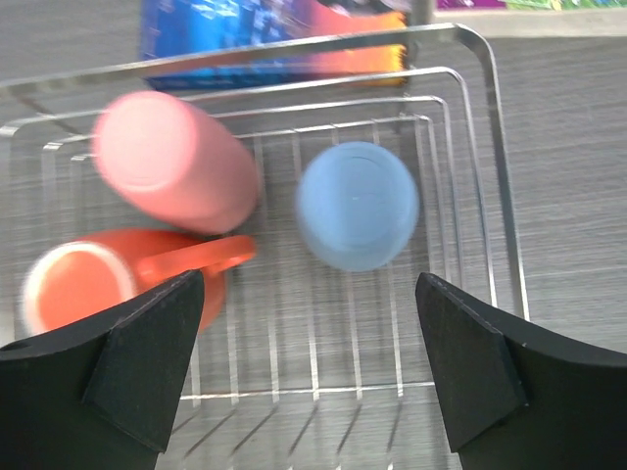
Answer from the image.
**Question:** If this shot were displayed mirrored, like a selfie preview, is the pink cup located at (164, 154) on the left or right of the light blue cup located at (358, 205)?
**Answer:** right

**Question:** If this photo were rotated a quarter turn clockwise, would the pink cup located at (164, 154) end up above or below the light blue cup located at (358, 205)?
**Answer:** above

